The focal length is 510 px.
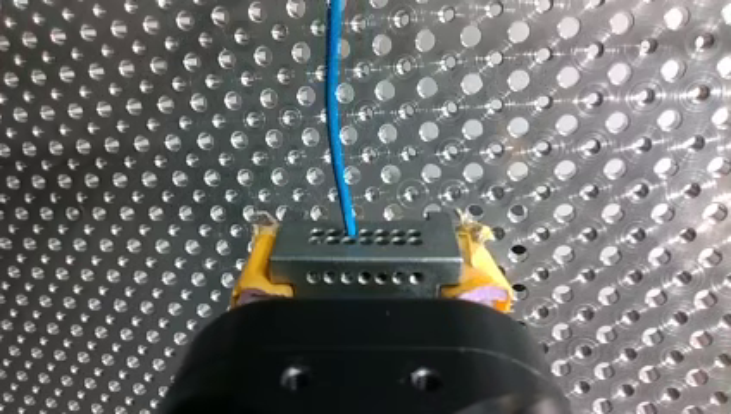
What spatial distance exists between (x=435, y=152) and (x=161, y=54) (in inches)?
5.96

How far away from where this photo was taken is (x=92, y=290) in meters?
0.33

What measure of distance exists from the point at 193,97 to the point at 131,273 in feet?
0.39

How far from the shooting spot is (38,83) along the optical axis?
29.6 cm

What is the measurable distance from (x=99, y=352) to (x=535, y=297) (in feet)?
0.92

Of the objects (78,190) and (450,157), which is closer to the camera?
(450,157)

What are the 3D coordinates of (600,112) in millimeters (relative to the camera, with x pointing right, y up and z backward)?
(102, 43, -223)

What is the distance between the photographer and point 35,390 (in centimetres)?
37.5

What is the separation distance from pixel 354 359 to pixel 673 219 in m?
0.20

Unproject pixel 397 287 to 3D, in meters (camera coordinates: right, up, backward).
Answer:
(0.008, -0.017, -0.116)

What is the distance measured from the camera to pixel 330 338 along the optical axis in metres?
0.08

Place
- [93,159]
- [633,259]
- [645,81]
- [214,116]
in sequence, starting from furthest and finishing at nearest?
[93,159], [214,116], [633,259], [645,81]

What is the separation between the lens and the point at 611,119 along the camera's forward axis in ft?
0.73

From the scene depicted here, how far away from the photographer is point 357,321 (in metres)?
0.08

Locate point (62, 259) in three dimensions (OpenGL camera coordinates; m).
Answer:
(-0.191, -0.029, -0.330)

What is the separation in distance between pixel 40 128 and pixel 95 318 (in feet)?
0.41

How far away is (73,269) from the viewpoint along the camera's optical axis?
0.33 m

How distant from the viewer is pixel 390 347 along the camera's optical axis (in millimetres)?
78

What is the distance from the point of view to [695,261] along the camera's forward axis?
230 millimetres

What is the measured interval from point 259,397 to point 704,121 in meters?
0.22

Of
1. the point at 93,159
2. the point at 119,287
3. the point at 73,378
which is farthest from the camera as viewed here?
the point at 73,378

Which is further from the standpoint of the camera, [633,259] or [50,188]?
[50,188]

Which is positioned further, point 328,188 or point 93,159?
point 93,159
